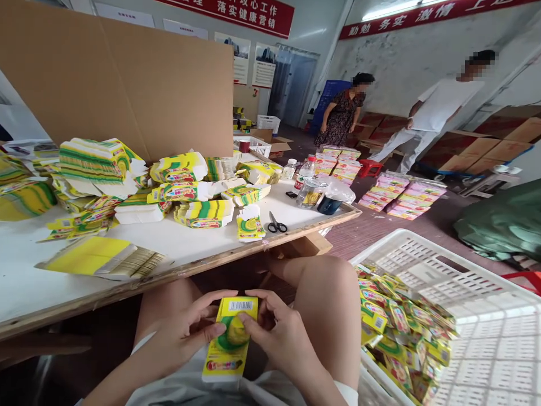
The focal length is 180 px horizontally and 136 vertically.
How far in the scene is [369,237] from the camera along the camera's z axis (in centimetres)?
157.7

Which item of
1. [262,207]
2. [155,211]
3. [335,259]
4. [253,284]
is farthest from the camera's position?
[253,284]

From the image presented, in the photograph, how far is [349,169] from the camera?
1899mm

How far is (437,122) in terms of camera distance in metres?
2.29

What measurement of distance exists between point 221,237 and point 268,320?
303 millimetres

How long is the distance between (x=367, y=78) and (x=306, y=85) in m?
4.22

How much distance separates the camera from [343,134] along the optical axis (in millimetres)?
2675

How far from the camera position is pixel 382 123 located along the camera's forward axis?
12.846 ft

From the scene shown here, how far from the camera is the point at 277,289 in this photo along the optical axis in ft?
3.00

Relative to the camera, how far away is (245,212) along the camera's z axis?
0.61 m

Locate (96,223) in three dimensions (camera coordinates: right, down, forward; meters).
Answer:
(-0.513, 0.082, 0.479)

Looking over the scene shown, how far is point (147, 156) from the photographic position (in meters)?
0.65

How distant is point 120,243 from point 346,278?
494 millimetres

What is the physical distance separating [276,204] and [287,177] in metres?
0.29

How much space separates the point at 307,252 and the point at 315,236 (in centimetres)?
8.5

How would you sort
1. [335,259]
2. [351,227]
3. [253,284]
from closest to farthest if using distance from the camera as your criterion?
[335,259], [253,284], [351,227]

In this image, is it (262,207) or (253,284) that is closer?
(262,207)

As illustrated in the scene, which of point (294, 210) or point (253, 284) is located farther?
point (253, 284)

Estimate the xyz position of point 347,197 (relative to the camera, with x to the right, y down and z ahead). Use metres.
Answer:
(0.279, -0.027, 0.668)

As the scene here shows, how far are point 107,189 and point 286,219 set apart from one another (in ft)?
1.85

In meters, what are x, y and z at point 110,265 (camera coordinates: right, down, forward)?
(-0.334, 0.173, 0.345)

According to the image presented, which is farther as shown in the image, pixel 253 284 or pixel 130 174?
pixel 253 284

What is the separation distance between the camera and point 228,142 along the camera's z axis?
747 millimetres
